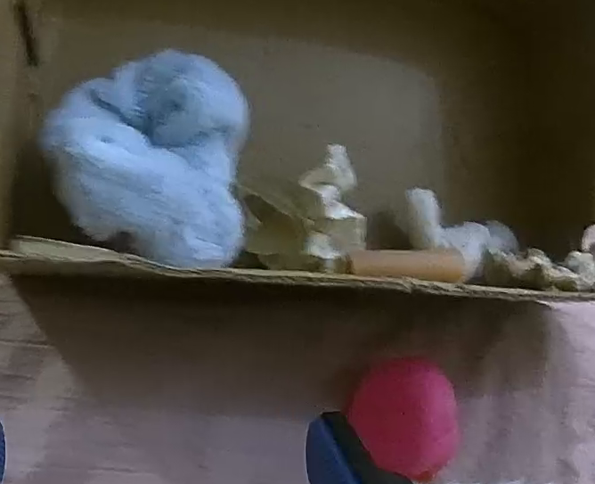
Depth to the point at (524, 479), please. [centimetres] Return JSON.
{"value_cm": 22.3}
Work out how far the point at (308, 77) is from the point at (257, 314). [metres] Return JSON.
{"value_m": 0.122}
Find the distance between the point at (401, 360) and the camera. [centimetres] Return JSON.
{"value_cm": 20.5}
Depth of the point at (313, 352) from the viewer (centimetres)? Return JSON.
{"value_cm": 22.2}
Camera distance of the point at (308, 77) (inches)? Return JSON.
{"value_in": 10.5}
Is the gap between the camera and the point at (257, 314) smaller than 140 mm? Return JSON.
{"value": false}
